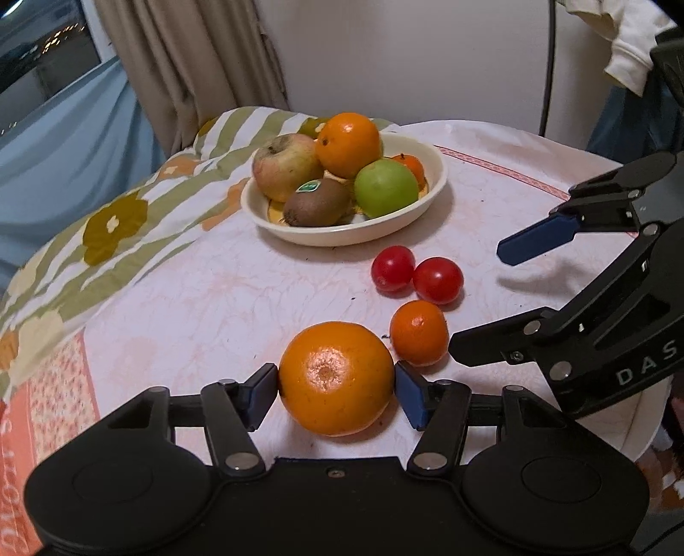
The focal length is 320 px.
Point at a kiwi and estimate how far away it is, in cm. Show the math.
Location: (321, 201)
Endpoints: (286, 202), (351, 202)
Apparent size = 351 - 286 = 65 px
Actual size ≈ 5.4 cm
Distance from the camera = focal length * actual size / apparent size = 320 * 5.4 / 65 = 26.6 cm
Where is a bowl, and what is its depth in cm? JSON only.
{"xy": [371, 228], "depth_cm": 22.4}
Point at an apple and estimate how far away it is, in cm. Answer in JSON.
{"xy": [286, 163], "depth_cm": 26.6}
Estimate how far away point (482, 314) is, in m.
0.194
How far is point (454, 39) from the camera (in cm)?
64.1
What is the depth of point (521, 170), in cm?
30.0
